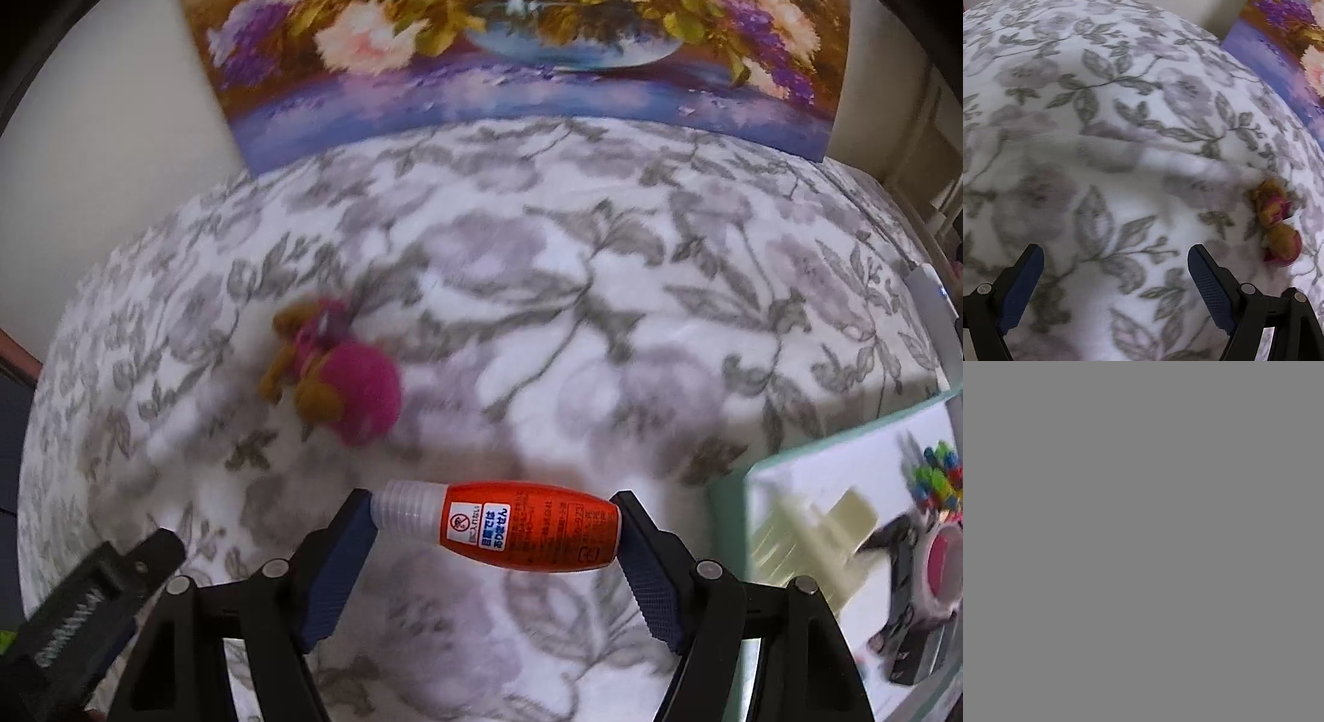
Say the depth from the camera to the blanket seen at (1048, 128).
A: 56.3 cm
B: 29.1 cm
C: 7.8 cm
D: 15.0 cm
D
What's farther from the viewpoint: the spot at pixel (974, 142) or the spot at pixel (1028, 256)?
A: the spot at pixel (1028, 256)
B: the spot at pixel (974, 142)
B
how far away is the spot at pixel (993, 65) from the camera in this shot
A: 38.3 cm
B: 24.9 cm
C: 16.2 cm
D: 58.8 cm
C
